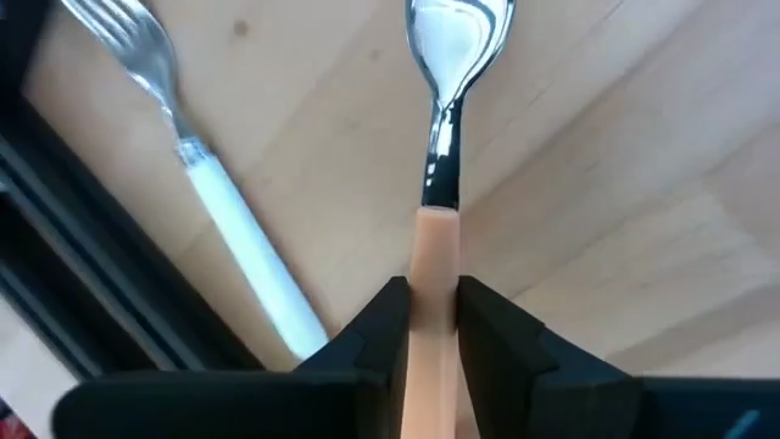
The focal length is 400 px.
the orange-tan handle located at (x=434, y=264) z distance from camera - 0.099 m
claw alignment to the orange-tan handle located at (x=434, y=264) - 0.000 m right, 0.012 m up
